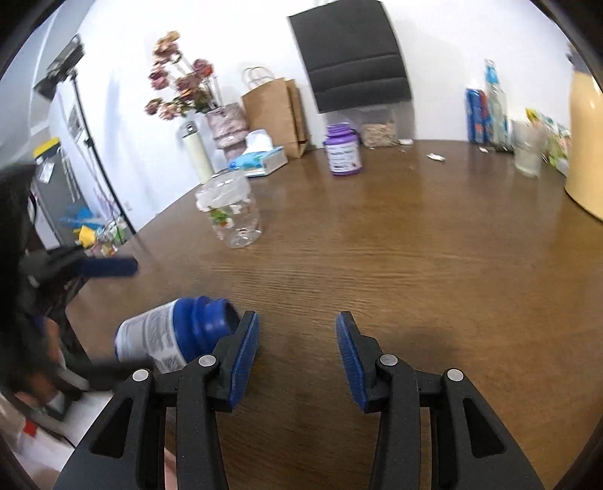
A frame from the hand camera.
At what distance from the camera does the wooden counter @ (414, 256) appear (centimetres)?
About 20.3 cm
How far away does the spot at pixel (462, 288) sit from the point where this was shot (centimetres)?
About 15.6 cm
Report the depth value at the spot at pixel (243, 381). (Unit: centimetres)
About 7.5 cm
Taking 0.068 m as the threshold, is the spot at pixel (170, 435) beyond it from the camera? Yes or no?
Yes
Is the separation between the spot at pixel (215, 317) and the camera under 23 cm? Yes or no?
Yes
